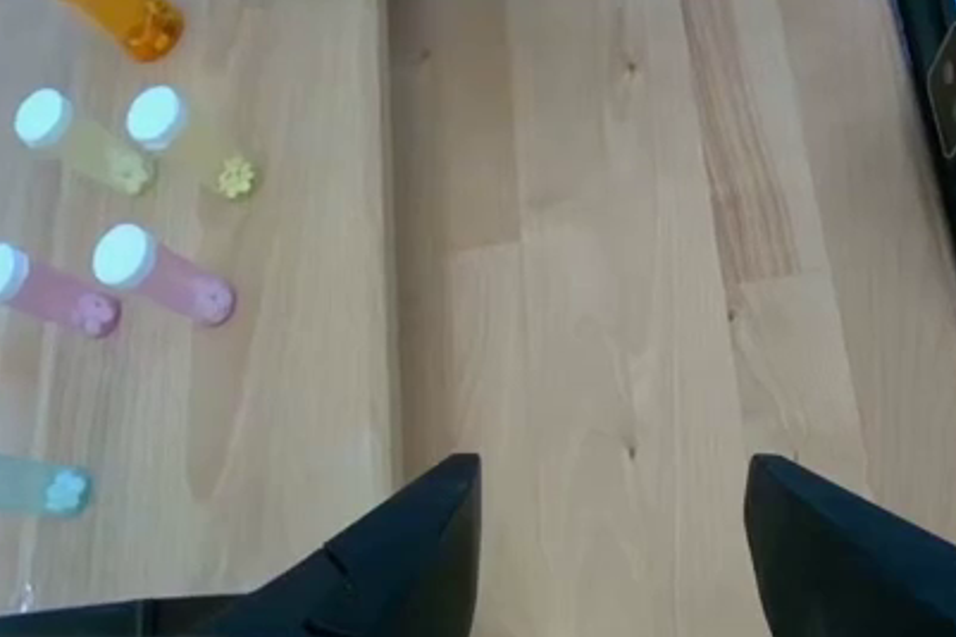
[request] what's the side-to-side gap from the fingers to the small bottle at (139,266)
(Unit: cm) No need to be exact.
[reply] left: 17 centimetres
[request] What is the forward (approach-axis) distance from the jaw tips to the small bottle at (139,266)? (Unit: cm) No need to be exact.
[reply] around 21 centimetres
